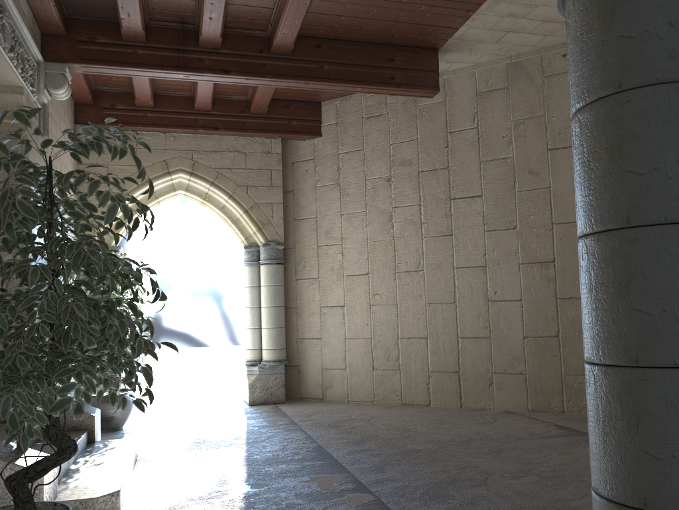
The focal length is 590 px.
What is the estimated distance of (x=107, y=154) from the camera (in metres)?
6.10

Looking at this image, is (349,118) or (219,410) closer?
(219,410)

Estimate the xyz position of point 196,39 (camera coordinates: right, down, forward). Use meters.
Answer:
(-1.17, -1.98, 4.80)

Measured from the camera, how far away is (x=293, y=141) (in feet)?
22.2

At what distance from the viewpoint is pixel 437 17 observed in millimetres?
4800

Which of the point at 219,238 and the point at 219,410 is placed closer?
the point at 219,410

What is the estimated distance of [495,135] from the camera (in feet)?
18.4

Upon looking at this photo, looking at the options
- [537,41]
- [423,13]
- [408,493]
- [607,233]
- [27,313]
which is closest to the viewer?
[607,233]

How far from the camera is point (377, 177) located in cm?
623

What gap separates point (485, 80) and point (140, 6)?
10.5ft

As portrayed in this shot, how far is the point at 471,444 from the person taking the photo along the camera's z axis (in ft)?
13.5

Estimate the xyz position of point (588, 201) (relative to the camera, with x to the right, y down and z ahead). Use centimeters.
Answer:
(45, -14, 105)

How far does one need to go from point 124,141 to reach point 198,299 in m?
6.22

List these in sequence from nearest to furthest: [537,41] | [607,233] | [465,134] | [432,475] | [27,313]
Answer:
[607,233], [27,313], [432,475], [537,41], [465,134]

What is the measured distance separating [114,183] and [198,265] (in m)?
6.36

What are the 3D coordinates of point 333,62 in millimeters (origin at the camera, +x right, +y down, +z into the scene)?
(-55, -1906, 5104)

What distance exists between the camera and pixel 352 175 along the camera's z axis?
6.37 metres

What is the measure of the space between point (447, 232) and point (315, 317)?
1764mm

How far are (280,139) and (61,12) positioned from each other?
105 inches

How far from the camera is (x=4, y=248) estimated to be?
5.89ft

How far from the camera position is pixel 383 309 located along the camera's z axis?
6.14m

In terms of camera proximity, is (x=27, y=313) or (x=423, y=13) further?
(x=423, y=13)

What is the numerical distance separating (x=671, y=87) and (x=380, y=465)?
3.05m
